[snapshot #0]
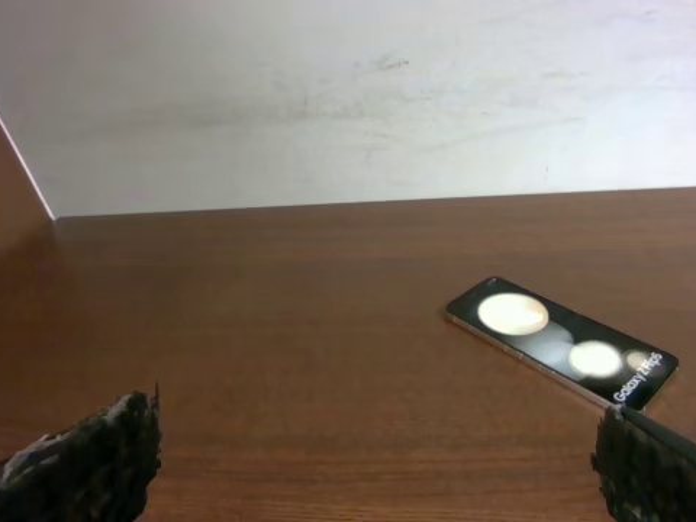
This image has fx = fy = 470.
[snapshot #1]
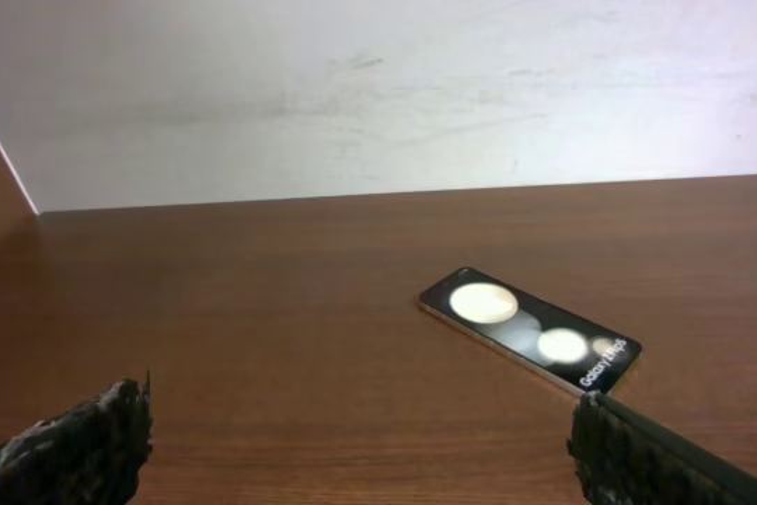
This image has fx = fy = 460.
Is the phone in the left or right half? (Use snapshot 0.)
right
